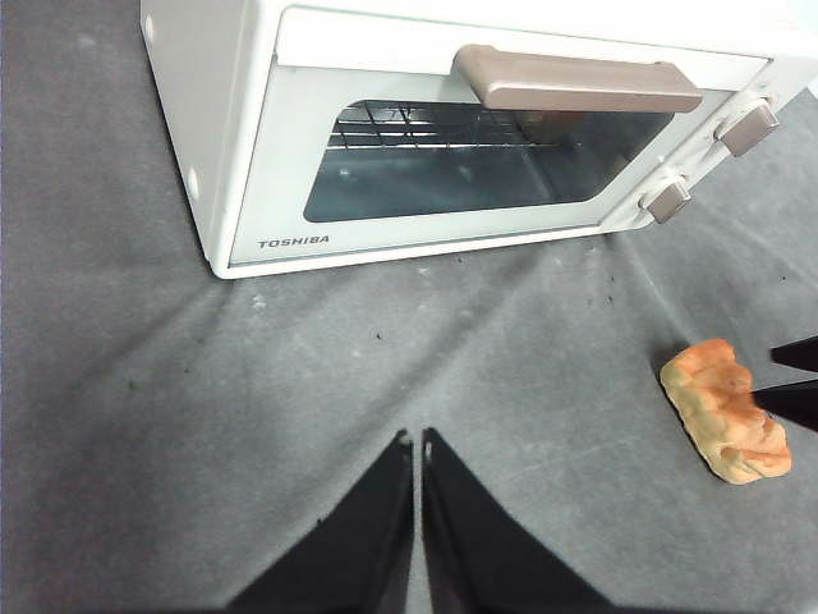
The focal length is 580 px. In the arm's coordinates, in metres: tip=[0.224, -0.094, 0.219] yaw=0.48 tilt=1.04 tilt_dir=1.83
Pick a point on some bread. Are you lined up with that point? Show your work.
Bread: pixel (743, 444)
Where the gripper would land if lowered vertically: (281, 595)
Error right in the image ~ 0.293 m
Error up in the image ~ 0.103 m
Image right, in the arm's axes = (cos(yaw), sin(yaw)) = (cos(0.48), sin(0.48)) = (0.887, 0.462)
Image up, in the arm's axes = (-sin(yaw), cos(yaw)) = (-0.462, 0.887)
Move = error right * image right + error up * image up = 0.293 * (0.887, 0.462) + 0.103 * (-0.462, 0.887) = (0.212, 0.227) m
Target = tip + move = (0.224, -0.094) + (0.212, 0.227) = (0.436, 0.133) m
Length of the move = sqrt(0.212**2 + 0.227**2) = 0.311 m
Lined up (within 0.02 m)? 0.311 >= 0.02, so no
